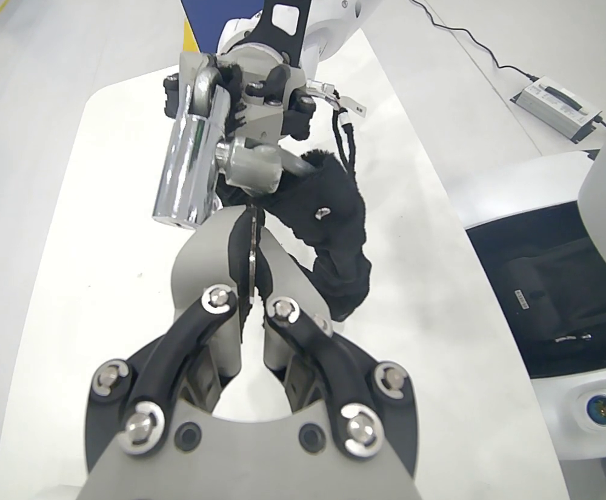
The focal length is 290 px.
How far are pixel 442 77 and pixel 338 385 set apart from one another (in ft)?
5.31

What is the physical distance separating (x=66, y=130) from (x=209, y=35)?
3.765 ft

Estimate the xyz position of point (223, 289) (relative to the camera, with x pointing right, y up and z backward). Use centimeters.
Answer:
(-2.4, -1.2, -8.5)

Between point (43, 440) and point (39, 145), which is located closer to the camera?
point (43, 440)

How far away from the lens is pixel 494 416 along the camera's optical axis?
0.29 m

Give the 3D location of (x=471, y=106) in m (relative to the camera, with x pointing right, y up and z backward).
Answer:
(0.692, 0.592, -1.251)

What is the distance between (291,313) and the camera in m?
0.09

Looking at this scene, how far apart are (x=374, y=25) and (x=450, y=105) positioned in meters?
0.71

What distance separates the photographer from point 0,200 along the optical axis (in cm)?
126.8

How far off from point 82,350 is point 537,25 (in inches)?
85.58

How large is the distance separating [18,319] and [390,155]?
150.3 cm

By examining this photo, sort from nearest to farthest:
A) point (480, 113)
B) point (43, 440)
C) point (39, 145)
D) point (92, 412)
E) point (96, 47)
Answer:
point (92, 412), point (43, 440), point (480, 113), point (39, 145), point (96, 47)

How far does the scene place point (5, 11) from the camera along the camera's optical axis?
92.02 inches

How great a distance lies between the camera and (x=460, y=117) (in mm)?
1236

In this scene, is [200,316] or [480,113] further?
[480,113]

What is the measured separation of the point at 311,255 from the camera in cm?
36.5

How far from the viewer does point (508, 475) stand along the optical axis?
0.892 ft

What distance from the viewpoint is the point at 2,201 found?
4.151 feet

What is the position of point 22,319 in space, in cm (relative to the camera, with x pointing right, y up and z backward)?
(-116.1, -29.9, -101.6)

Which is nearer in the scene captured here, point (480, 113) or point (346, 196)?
point (346, 196)

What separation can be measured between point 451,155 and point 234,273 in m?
1.27

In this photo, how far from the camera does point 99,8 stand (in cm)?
199.8

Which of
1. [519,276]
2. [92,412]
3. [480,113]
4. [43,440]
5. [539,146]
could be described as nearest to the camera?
[92,412]
